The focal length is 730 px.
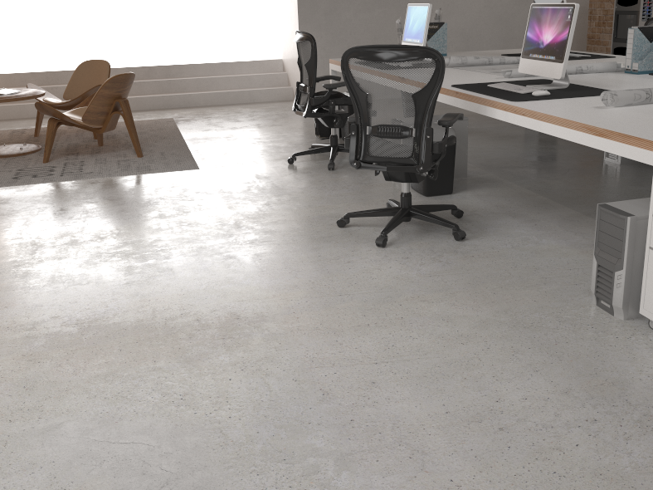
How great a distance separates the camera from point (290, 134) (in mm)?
7577

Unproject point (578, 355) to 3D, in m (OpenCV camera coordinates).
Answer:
(0.96, 0.42, 2.78)

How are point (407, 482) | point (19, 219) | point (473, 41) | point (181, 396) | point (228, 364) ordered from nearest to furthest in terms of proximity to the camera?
point (407, 482)
point (181, 396)
point (228, 364)
point (19, 219)
point (473, 41)

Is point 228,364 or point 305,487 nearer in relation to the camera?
point 305,487

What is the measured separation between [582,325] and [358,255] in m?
1.32

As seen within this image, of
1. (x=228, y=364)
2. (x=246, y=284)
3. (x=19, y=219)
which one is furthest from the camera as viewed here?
(x=19, y=219)

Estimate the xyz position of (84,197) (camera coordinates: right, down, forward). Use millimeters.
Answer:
(-1756, -347, 5386)

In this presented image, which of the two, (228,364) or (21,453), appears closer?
(21,453)

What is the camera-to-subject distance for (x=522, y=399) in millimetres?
2507

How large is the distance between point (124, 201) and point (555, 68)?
9.93 feet

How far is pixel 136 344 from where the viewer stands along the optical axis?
3040mm

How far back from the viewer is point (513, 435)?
7.56 ft

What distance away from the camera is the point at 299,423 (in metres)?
2.43

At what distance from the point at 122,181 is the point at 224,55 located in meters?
6.33

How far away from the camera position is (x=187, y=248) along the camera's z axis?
4181 millimetres

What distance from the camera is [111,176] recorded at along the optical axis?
599 cm

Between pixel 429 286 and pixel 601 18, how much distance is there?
8.09 m

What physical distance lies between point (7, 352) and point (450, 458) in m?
1.86

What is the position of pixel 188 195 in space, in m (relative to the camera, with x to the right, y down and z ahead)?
(-0.99, -0.36, 5.32)

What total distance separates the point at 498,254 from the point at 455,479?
1.96 metres

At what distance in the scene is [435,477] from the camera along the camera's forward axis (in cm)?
213

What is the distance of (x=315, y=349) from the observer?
2.93 meters

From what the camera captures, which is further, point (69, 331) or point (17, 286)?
point (17, 286)
